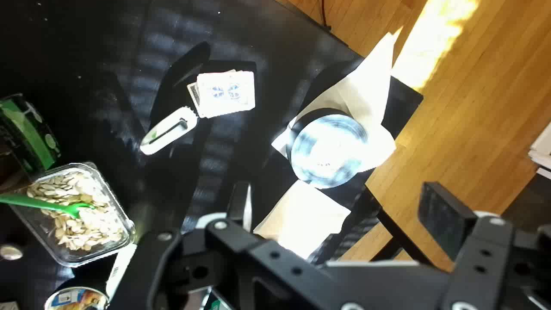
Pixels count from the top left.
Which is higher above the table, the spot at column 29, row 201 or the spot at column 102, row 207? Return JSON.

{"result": "spot at column 29, row 201"}

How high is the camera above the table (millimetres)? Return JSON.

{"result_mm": 568}

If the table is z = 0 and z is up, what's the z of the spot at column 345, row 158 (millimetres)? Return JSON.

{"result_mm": 43}

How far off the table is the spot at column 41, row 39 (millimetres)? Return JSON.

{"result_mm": 0}

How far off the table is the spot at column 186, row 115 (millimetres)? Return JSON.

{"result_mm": 23}

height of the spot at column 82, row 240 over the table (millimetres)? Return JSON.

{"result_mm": 55}

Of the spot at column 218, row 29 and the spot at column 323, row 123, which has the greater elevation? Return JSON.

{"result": "spot at column 323, row 123"}

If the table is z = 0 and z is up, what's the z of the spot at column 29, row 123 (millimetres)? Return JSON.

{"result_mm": 47}

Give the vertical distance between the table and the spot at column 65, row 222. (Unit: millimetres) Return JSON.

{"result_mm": 46}

